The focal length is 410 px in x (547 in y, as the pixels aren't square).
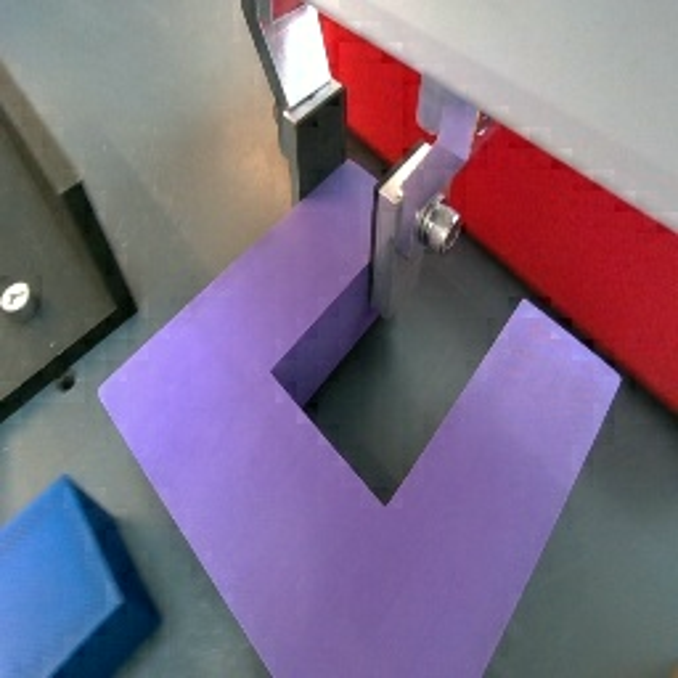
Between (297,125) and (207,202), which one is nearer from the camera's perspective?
(297,125)

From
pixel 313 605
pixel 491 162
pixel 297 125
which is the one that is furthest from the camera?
pixel 491 162

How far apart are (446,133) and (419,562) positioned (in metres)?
0.087

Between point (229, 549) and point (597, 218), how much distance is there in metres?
0.135

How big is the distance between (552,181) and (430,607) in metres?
0.112

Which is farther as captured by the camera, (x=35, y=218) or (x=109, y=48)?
(x=109, y=48)

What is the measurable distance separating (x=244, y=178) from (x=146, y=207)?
0.044 m

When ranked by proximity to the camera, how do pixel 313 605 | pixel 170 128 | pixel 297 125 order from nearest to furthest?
1. pixel 313 605
2. pixel 297 125
3. pixel 170 128

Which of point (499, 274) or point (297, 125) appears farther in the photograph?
point (499, 274)

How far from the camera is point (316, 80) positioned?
137 mm

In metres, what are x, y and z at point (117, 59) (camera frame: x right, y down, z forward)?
(-0.119, -0.117, 0.228)

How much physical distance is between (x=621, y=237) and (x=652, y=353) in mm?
34

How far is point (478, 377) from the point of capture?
0.119 metres

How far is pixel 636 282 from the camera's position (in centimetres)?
13.4

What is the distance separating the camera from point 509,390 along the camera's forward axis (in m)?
0.116

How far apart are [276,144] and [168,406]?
0.412 feet

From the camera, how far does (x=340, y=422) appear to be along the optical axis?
0.143 meters

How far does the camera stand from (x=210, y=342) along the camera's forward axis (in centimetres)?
12.3

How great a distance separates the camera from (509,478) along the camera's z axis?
4.13 inches

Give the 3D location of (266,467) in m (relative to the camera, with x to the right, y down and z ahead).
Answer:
(-0.017, 0.025, 0.105)

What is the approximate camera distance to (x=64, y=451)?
0.135 meters

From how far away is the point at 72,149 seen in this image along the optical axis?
19.6cm

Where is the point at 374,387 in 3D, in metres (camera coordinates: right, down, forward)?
(0.016, 0.013, 0.149)
